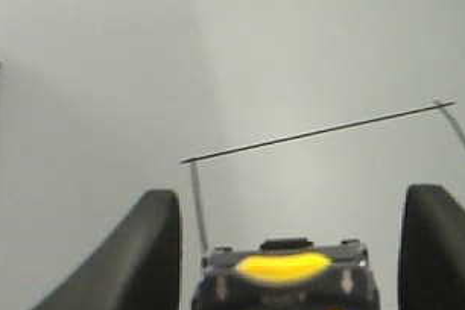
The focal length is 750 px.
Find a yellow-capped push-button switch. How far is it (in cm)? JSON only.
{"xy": [292, 266], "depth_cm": 11.7}
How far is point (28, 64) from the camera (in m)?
2.09
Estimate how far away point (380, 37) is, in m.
2.01
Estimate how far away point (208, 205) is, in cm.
155.6
